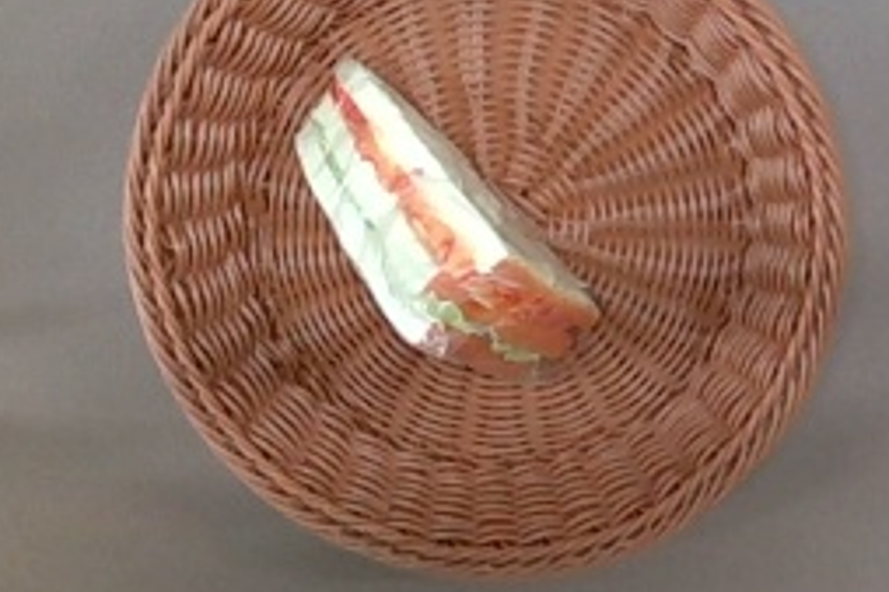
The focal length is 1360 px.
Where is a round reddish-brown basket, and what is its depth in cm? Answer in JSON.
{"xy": [607, 68], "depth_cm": 57.9}
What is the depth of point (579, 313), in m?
0.556
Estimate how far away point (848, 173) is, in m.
0.601
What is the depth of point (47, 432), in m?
0.628
